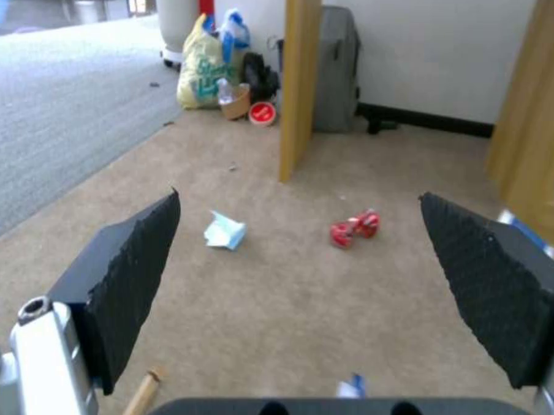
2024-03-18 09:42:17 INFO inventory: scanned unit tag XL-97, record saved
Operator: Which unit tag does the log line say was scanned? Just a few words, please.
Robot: Unit tag XL-97
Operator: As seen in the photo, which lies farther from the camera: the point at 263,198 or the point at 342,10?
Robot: point at 342,10
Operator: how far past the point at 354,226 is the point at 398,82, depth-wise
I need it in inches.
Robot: 23.0
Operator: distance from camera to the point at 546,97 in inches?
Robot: 30.2
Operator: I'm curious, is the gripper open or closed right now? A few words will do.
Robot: The gripper is open.
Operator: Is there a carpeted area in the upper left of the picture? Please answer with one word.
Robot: Yes
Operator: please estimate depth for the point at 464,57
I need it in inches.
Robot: 47.7
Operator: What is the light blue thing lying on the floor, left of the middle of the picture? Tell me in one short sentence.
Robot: It is a crumpled light blue piece of thin material, like a cloth or a face mask.
